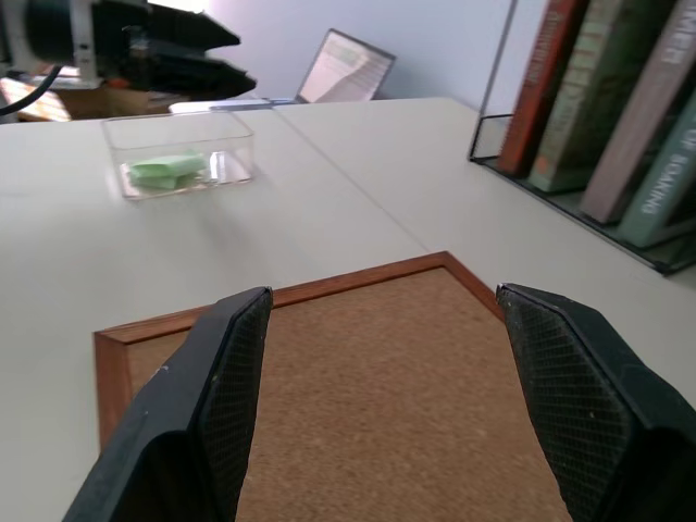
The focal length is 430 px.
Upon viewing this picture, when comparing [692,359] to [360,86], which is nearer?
[692,359]

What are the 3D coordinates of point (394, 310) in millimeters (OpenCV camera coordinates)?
(40, 37, 325)

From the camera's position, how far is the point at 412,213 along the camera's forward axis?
48.0 cm

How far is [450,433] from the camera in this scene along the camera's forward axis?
0.243 meters

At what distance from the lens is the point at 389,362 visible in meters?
0.282

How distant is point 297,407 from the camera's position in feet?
0.811

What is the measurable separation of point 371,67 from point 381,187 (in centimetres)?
68.3

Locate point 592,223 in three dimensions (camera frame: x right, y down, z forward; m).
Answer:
(0.288, -0.044, 0.488)

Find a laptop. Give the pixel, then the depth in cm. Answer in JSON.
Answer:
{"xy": [345, 69], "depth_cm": 117.7}

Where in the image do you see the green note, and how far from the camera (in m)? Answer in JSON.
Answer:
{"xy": [166, 169], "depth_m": 0.457}

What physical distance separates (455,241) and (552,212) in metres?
0.163

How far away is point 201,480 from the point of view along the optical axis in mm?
61

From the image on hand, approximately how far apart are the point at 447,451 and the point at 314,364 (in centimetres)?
9.4

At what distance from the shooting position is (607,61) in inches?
18.12

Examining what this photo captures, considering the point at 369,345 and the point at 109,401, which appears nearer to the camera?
the point at 109,401

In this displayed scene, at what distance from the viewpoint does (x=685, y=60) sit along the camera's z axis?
38.7 cm

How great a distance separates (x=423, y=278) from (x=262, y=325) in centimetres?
28.3

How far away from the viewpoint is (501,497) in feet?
0.708

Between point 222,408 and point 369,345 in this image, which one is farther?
point 369,345

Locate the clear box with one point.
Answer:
[179, 151]
